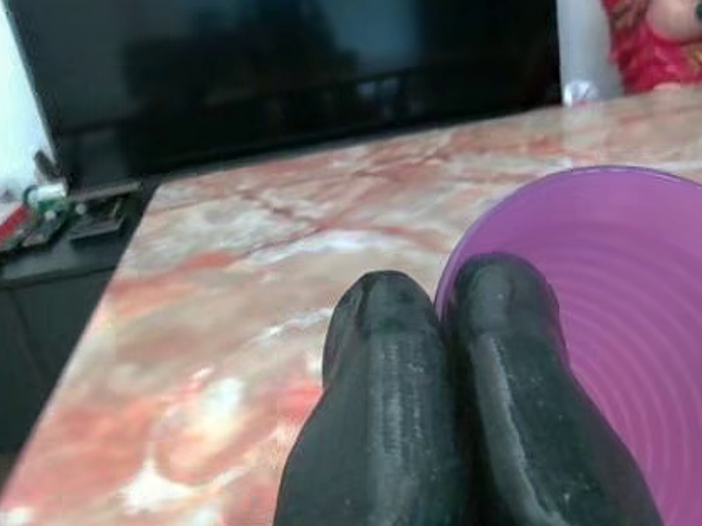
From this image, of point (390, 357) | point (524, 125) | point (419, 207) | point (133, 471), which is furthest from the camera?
point (524, 125)

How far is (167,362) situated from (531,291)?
1.327ft

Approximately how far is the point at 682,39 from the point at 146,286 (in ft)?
3.966

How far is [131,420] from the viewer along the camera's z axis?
0.403 meters

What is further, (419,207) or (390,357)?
(419,207)

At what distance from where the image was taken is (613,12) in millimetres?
1306

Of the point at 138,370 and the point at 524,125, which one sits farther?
the point at 524,125

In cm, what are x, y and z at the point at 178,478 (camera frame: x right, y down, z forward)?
(-8.6, 10.9, 34.6)

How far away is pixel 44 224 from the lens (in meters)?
1.383

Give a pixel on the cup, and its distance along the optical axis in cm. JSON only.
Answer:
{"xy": [686, 387], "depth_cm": 12.8}

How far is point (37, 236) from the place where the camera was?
1.300 metres

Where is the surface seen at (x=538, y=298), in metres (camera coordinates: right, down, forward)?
(0.026, 0.005, 0.091)

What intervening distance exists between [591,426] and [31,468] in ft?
1.252

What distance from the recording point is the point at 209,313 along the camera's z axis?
1.724ft

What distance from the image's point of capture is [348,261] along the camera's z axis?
0.572 metres

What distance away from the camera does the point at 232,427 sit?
379 mm

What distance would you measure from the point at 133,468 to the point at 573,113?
0.779 meters

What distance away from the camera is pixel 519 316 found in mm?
84
